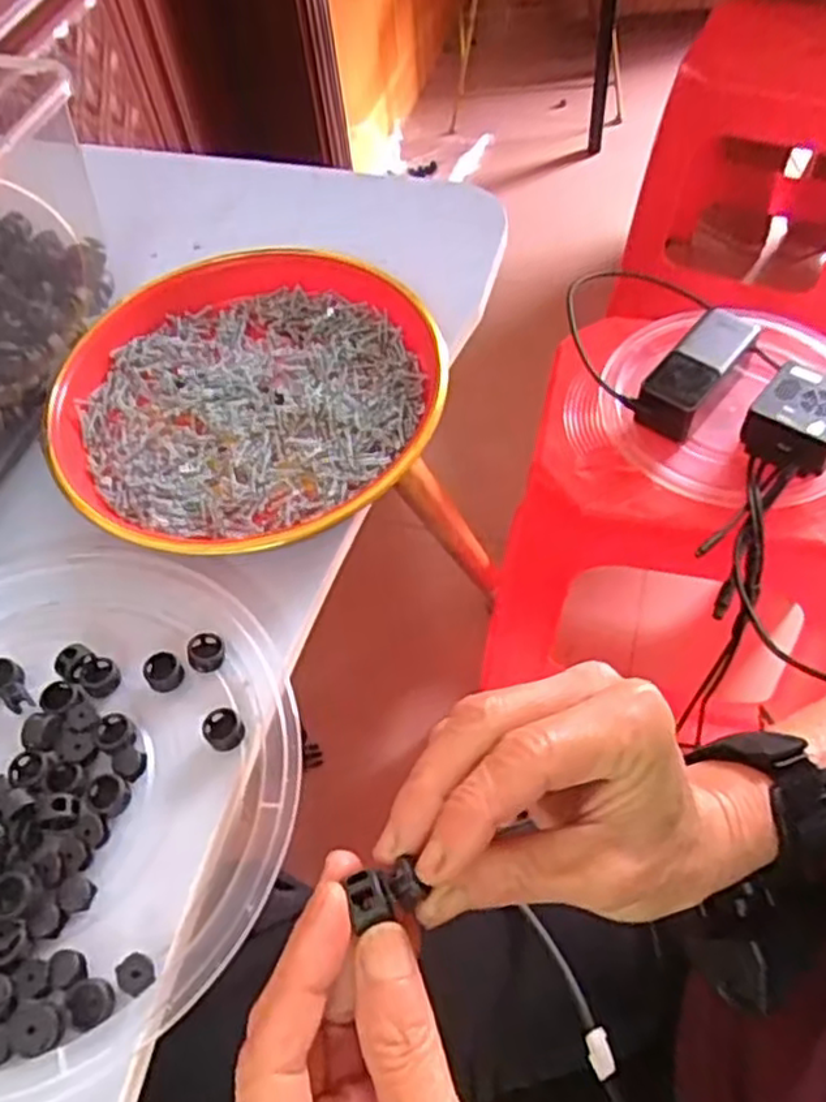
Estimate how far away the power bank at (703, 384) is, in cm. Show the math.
Endpoints: (744, 317), (648, 429)
Physical size ≈ 13.4 cm
Apparent size = sqrt((744 - 648)^2 + (429 - 317)^2) = 148 px
Focal length ≈ 810 px
Depth = focal length * physical size / apparent size = 810 * 13.4 / 148 = 73.3 cm
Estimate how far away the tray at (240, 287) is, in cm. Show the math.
Endpoints: (50, 400), (445, 400)
Physical size ≈ 22.6 cm
Apparent size = 445 - 50 = 395 px
Depth = focal length * physical size / apparent size = 810 * 22.6 / 395 = 46.3 cm
